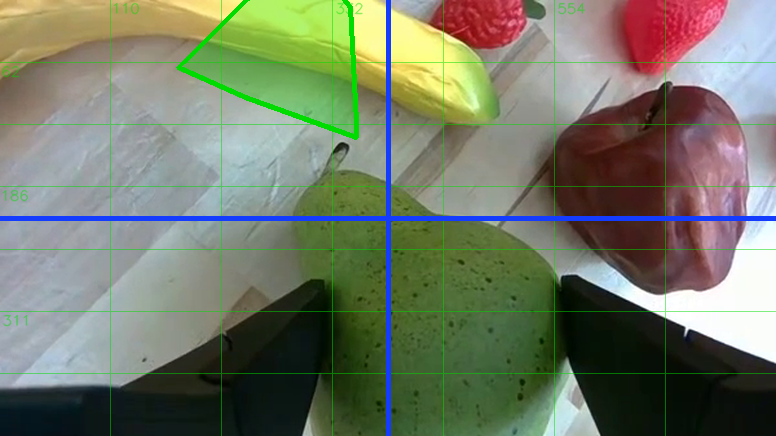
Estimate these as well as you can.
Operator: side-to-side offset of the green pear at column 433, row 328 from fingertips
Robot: Left: 0.2 inches.
